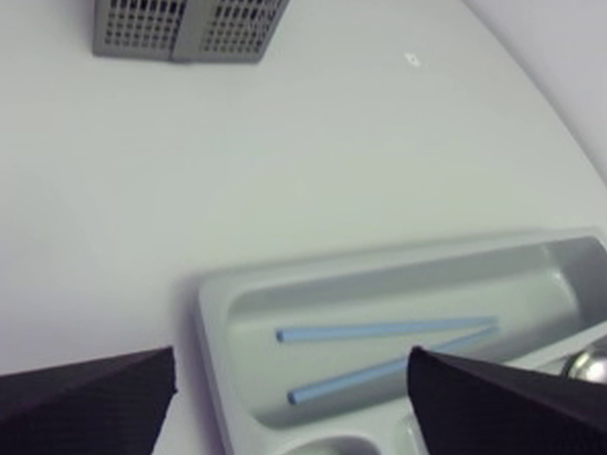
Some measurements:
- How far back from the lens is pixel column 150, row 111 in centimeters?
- The distance between the lens and pixel column 150, row 111 is 31.0 centimetres.
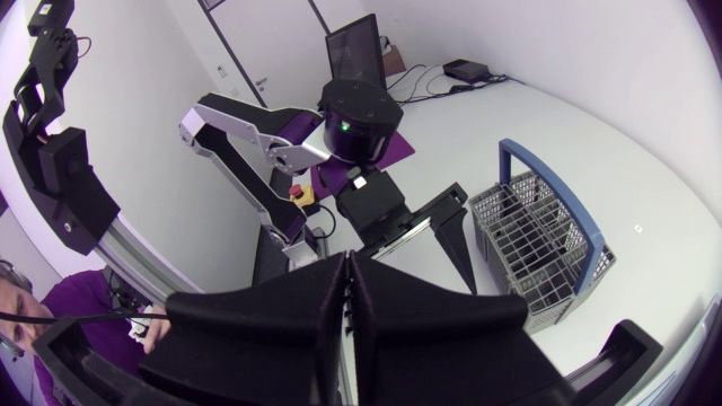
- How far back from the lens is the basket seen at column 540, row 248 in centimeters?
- The distance between the lens and the basket seen at column 540, row 248 is 25.4 centimetres.
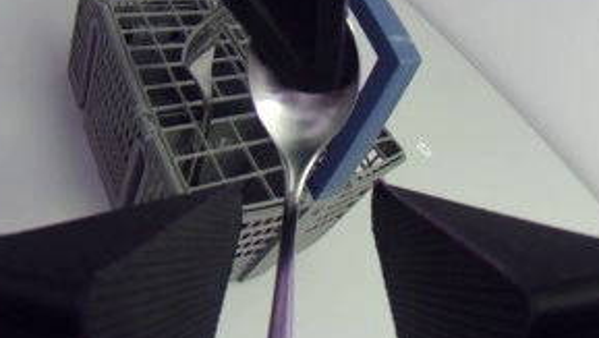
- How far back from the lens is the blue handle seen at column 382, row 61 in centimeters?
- The distance between the lens and the blue handle seen at column 382, row 61 is 18.5 centimetres.
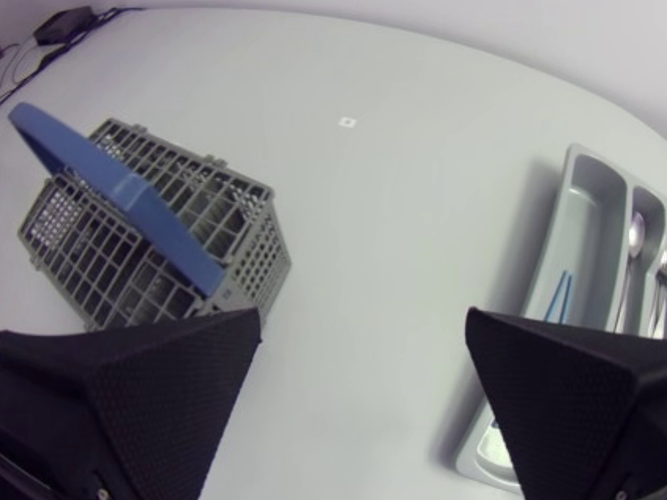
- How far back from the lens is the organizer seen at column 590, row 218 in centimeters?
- The distance between the lens and the organizer seen at column 590, row 218 is 34.4 centimetres.
